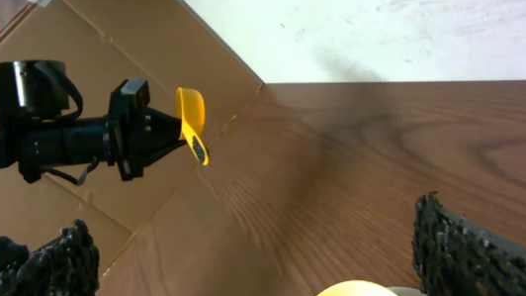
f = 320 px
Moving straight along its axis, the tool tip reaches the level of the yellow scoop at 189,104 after 0.280 m.
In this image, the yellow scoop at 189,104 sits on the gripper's left.
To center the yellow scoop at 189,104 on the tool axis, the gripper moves 0.064 m left and 0.062 m down.
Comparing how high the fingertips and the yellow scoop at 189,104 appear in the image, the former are lower.
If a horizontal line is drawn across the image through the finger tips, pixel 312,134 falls above it.
